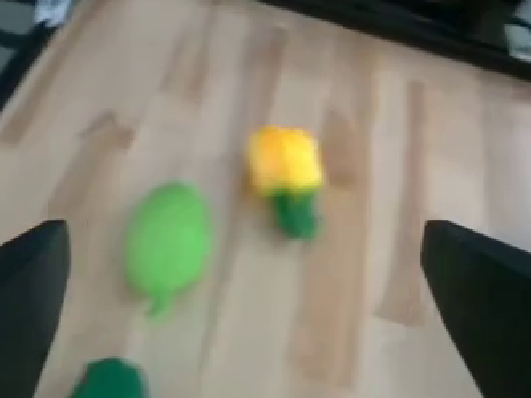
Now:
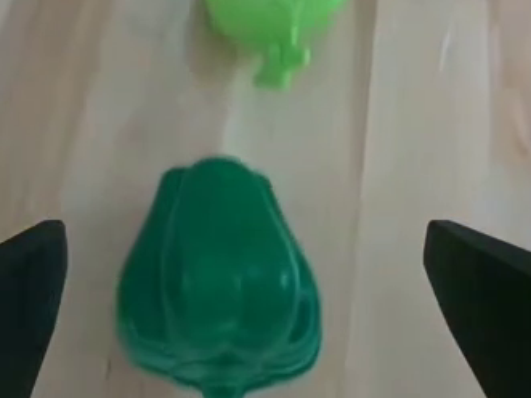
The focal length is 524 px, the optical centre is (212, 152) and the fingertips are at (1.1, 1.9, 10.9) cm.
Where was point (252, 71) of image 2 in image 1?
[145, 308]
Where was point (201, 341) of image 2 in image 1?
out of view
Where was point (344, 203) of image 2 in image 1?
[191, 387]
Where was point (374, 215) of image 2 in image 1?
[208, 397]
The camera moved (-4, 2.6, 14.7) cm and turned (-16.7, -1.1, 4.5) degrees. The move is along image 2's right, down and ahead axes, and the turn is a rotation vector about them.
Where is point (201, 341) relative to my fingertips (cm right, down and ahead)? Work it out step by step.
Same point in image 1: out of view, so can't triangulate
Estimated depth: about 10.4 cm
Right of the camera = (x - centre x) * depth / focal length = (201 - 212) * 10.4 / 524 = -0.2 cm
Down from the camera = (y - centre y) * depth / focal length = (341 - 152) * 10.4 / 524 = 3.8 cm
Offset = (right, down, depth) - fingertips = (-0.2, 3.8, 10.4) - (1.1, 1.9, 10.9) = (-1.3, 1.9, -0.5) cm
Between the fingers? maybe
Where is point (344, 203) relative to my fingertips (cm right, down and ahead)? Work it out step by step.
Same point in image 1: (191, 387)
Lens distortion: small
With the camera's turn undone = (191, 387) rotated by (16.7, 1.1, -4.5) degrees = (214, 221)
Parallax in x = 214 - 344 = -130 px
Pixels from centre = 214 - 212 = 2 px
Depth = (focal length * move right - pixels from centre * move ahead) / parallax = (524 * (-4) - 2 * 14.7) / (-130) = (-2096 - 29.4) / (-130) = -2125.4 / (-130) = 16.3 cm
Right of the camera = (x - centre x) * depth / focal length = (344 - 212) * 16.3 / 524 = 4.1 cm
Down from the camera = (y - centre y) * depth / focal length = (203 - 152) * 16.3 / 524 = 1.6 cm
Offset = (right, down, depth) - fingertips = (4.1, 1.6, 16.3) - (1.1, 1.9, 10.9) = (3.0, -0.3, 5.4) cm
Between the fingers? no
